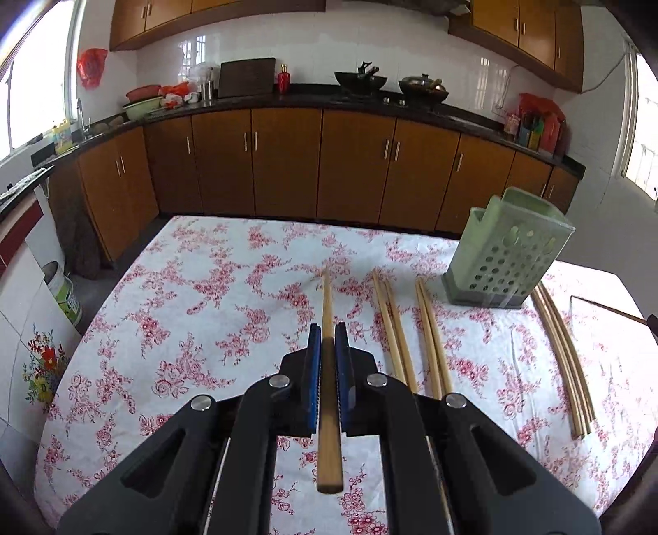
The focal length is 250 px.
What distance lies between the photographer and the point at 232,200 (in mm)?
1469

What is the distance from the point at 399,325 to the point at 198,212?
1652mm

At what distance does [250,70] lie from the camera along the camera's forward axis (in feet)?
4.347

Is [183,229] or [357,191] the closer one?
[183,229]

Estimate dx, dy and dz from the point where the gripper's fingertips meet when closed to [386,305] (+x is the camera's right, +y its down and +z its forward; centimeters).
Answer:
(6.6, 0.7, 14.7)

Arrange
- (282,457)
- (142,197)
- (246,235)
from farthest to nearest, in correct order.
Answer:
(142,197), (246,235), (282,457)

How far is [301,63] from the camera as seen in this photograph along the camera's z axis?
4.411ft

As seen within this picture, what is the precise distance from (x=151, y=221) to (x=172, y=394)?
5.664 ft

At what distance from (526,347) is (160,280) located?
46.6 cm

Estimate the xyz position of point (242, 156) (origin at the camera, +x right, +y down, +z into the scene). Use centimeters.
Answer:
(-48.2, -62.8, 127.9)

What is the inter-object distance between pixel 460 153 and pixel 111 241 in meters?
2.077

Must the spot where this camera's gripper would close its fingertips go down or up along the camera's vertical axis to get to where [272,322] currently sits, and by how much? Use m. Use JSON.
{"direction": "down", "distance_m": 0.021}

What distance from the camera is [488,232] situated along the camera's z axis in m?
0.217

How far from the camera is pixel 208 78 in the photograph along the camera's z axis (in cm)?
133.3

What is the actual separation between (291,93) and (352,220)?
974mm

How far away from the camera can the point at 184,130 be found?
1156 mm

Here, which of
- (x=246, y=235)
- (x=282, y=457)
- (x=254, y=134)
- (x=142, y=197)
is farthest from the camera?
(x=142, y=197)

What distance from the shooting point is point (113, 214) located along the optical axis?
1047mm

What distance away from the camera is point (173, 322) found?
0.747 feet

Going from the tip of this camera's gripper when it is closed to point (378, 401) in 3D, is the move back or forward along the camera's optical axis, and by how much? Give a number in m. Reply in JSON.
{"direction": "back", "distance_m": 0.065}

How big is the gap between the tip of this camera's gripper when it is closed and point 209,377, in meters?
0.136

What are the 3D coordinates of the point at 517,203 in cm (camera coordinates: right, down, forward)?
(22.9, -7.7, 23.7)

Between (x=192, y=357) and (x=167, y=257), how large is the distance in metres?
0.173

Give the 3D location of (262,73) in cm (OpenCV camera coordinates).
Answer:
(-46.0, -135.3, 135.1)

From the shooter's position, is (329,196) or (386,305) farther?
(329,196)

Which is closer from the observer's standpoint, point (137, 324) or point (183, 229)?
point (137, 324)

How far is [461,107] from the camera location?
1456 mm
